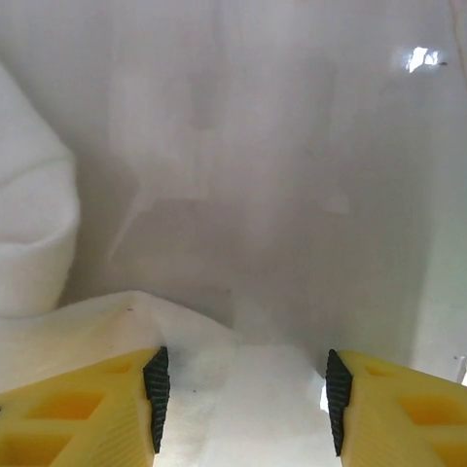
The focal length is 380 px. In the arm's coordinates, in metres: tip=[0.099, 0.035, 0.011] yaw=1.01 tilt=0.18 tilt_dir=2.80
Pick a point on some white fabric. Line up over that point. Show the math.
White fabric: at (5, 160)
Spot straight below the gripper: (250, 361)
Gap right in the picture ≈ -0.048 m
Gap up in the picture ≈ 0.052 m
Picture right, in the arm's axes = (cos(yaw), sin(yaw)) = (cos(1.01), sin(1.01)) = (0.532, 0.847)
Picture up, in the arm's axes = (-sin(yaw), cos(yaw)) = (-0.847, 0.532)
Move = gap right × picture right + gap up × picture up = -0.048 × (0.532, 0.847) + 0.052 × (-0.847, 0.532) = (-0.070, -0.013) m
Target = tip + move = (0.099, 0.035) + (-0.070, -0.013) = (0.029, 0.022) m
Distance to move = √((-0.070)² + (-0.013)²) = 0.071 m
Lined up before the move (within 0.02 m)? 0.071 ≥ 0.02, so no
